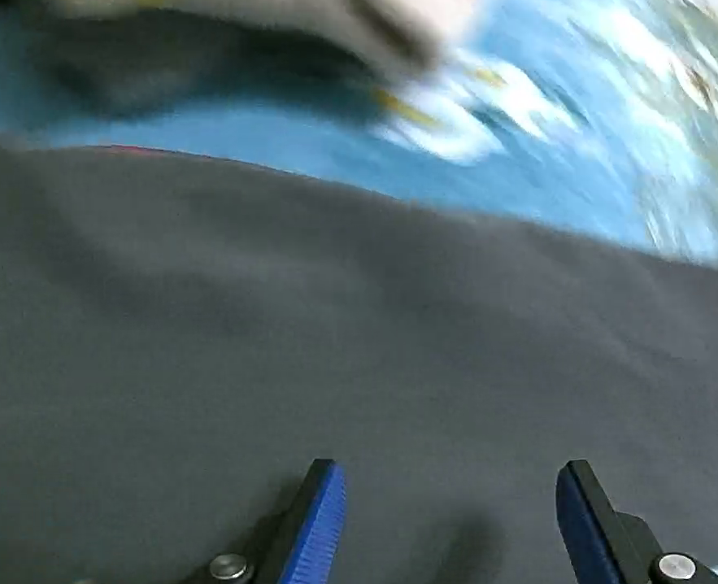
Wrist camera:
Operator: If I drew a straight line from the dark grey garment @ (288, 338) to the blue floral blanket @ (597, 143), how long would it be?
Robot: Estimated: 28.5 cm.
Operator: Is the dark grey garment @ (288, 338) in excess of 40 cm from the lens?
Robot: no
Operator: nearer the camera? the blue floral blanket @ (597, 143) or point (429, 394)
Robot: That's point (429, 394).
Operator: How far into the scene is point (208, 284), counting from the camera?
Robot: Close to 15.4 cm.
